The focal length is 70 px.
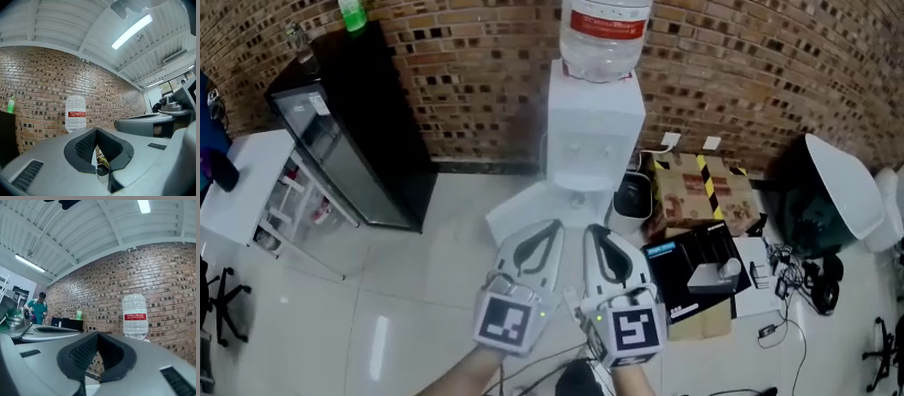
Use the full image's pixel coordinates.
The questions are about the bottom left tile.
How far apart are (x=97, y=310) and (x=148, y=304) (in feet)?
2.435

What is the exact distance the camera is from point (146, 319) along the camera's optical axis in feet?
1.591

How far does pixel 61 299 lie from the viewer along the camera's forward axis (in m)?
1.763

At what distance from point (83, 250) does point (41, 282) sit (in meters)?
2.606

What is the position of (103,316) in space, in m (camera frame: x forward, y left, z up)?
(0.985, -0.077, -0.277)

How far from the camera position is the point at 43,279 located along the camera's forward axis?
2.661 m

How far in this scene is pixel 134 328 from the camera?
1.581 feet

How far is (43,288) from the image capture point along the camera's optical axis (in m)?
3.140

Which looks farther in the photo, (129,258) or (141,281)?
(129,258)

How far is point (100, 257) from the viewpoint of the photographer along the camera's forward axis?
145.0 cm

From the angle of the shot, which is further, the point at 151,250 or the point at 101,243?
the point at 101,243

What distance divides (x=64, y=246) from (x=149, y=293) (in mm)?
2270

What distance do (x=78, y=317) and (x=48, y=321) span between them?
160.7cm

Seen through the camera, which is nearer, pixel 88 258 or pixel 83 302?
pixel 83 302

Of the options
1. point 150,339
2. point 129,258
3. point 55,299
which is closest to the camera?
point 150,339

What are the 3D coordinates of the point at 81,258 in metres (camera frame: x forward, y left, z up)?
(1.884, 0.504, 1.255)

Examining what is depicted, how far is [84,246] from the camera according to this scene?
5.043 feet

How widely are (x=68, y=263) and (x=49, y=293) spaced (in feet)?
4.727

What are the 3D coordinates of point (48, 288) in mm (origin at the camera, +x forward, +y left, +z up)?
(2781, 2433, 489)

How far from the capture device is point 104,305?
102.4cm

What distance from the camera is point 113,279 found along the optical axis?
1084 mm

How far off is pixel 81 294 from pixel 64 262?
165.3cm

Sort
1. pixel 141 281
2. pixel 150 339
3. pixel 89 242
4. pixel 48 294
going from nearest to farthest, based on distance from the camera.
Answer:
1. pixel 150 339
2. pixel 141 281
3. pixel 89 242
4. pixel 48 294
